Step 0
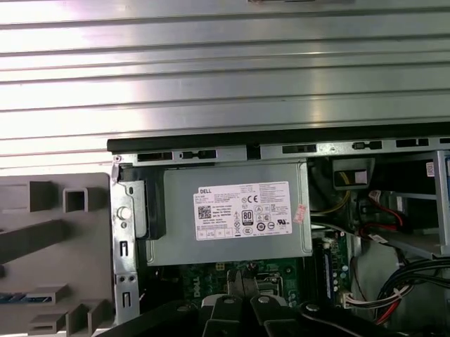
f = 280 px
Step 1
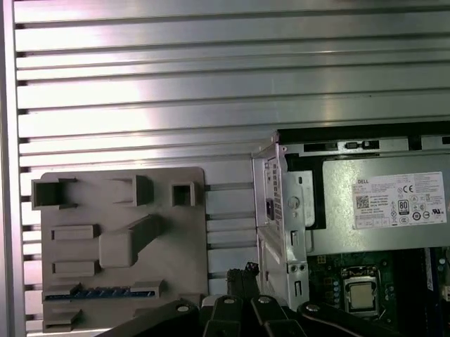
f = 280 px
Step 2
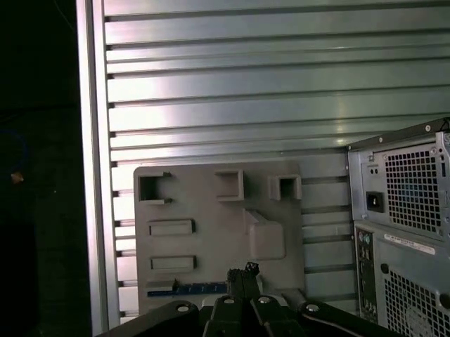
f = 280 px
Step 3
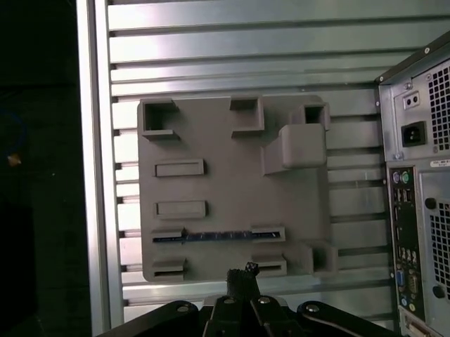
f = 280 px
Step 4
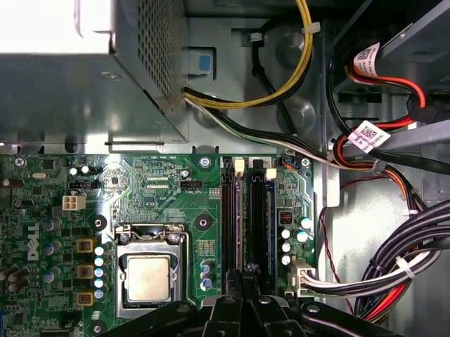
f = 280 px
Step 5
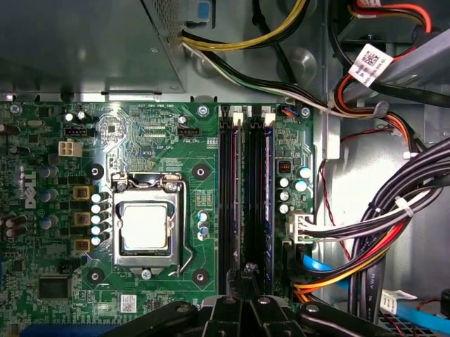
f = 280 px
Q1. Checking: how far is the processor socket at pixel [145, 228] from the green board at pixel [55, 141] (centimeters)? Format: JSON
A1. {"value_cm": 9.0}

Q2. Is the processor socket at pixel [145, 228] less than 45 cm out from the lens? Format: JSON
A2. {"value": true}

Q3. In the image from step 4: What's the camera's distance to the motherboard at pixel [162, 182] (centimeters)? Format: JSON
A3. {"value_cm": 20.1}

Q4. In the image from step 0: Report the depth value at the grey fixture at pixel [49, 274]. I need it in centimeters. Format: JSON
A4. {"value_cm": 36.7}

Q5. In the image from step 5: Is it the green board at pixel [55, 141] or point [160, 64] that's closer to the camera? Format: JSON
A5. {"value": "point [160, 64]"}

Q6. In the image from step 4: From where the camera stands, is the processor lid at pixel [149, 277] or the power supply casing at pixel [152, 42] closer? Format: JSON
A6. {"value": "power supply casing"}

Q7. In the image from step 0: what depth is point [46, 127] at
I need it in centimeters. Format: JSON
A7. {"value_cm": 38.0}

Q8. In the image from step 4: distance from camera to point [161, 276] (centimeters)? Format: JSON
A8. {"value_cm": 19.3}

